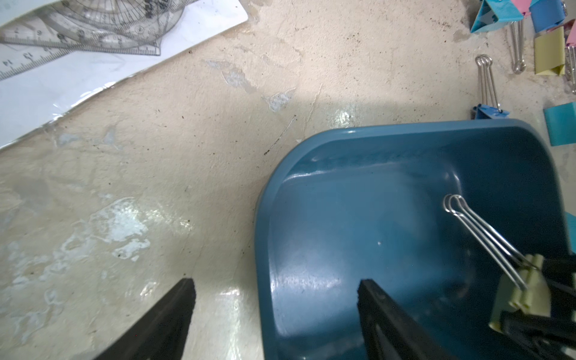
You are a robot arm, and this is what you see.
Image vertical correction to aim the jaws at the blue clip at pixel <499, 13>:
Up
the blue clip at pixel <499, 13> camera range:
8.6 inches
the blue clip at pixel <499, 13> left/right of gripper:
Right
